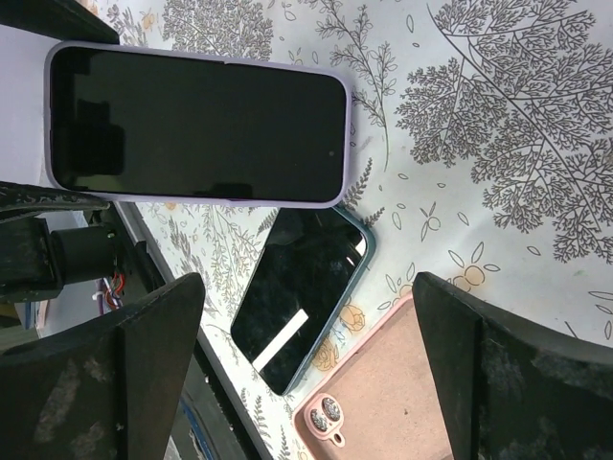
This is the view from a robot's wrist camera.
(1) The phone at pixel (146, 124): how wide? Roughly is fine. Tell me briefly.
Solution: Width-wise, the phone at pixel (146, 124) comes in at 73 mm.
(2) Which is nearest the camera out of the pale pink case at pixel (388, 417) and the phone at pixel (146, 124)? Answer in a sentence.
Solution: Between the phone at pixel (146, 124) and the pale pink case at pixel (388, 417), the nearer to the camera turns out to be the phone.
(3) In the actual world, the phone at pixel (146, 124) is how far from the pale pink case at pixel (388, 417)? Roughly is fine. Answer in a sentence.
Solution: Measured point to point, the phone at pixel (146, 124) and the pale pink case at pixel (388, 417) are 206 mm apart.
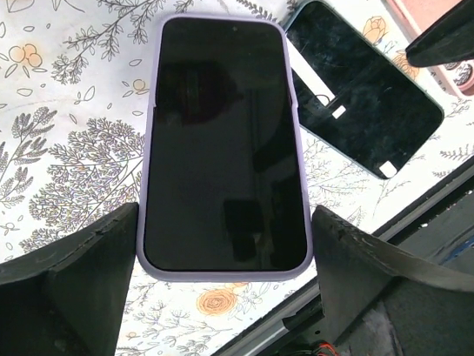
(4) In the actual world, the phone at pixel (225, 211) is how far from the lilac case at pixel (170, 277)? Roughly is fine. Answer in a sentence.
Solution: Measured point to point, the phone at pixel (225, 211) and the lilac case at pixel (170, 277) are 34 mm apart.
